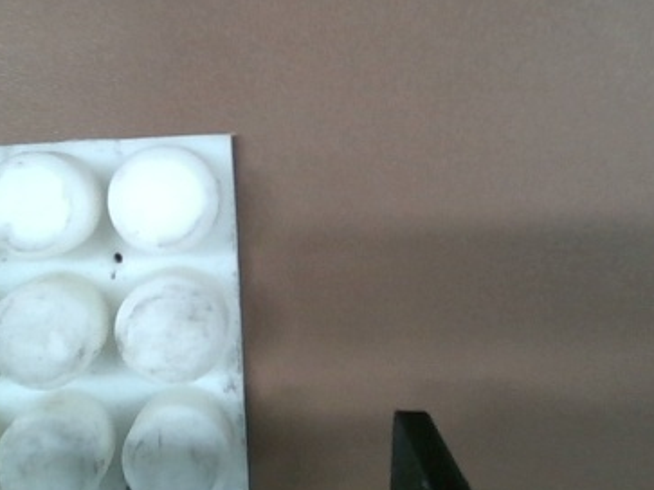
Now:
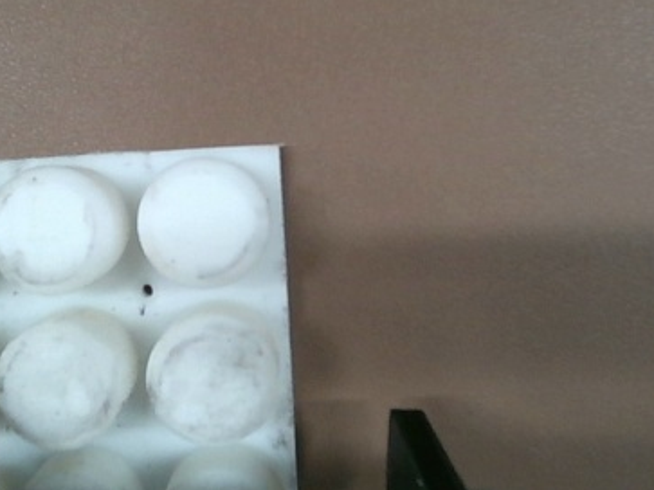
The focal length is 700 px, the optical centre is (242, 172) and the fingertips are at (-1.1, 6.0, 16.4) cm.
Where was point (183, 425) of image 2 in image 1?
[145, 369]
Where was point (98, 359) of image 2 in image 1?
[74, 314]
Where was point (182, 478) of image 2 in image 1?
[146, 414]
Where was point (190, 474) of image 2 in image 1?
[151, 411]
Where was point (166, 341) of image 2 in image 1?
[131, 299]
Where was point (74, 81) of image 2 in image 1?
[55, 78]
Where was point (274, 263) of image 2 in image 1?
[225, 235]
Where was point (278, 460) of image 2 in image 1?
[228, 401]
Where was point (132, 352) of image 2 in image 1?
[104, 309]
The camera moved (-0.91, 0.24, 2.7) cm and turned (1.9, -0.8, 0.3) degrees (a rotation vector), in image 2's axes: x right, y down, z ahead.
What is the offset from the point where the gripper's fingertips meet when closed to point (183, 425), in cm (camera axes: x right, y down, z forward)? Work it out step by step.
In image 1: (145, 369)
Lens distortion: small
With the camera's turn undone = (145, 369) rotated by (-1.9, 0.8, -0.3) degrees = (155, 394)
Shift in y = 394 - 425 = -31 px
Pixels from centre = 394 - 172 = 222 px
Depth = (focal length * move down - pixels from centre * move ahead) / shift = (700 * 0.24 - 222 * 2.7) / (-31) = (168 - 599.4) / (-31) = -431.4 / (-31) = 13.9 cm
Right of the camera = (x - centre x) * depth / focal length = (183 - 242) * 13.9 / 700 = -1.2 cm
Down from the camera = (y - centre y) * depth / focal length = (425 - 172) * 13.9 / 700 = 5.0 cm
Offset = (right, down, depth) - fingertips = (-1.2, 5.0, 13.9) - (-1.1, 6.0, 16.4) = (-0.1, -1.0, -2.5) cm
Between the fingers? maybe
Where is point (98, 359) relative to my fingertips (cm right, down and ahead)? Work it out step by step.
In image 1: (74, 314)
Lens distortion: small
With the camera's turn undone = (74, 314) rotated by (-1.9, 0.8, -0.3) degrees = (84, 339)
Shift in y = 339 - 359 = -20 px
Pixels from centre = 339 - 172 = 167 px
Depth = (focal length * move down - pixels from centre * move ahead) / shift = (700 * 0.24 - 167 * 2.7) / (-20) = (168 - 450.9) / (-20) = -282.9 / (-20) = 14.1 cm
Right of the camera = (x - centre x) * depth / focal length = (98 - 242) * 14.1 / 700 = -2.9 cm
Down from the camera = (y - centre y) * depth / focal length = (359 - 172) * 14.1 / 700 = 3.8 cm
Offset = (right, down, depth) - fingertips = (-2.9, 3.8, 14.1) - (-1.1, 6.0, 16.4) = (-1.8, -2.2, -2.3) cm
Between the fingers? no
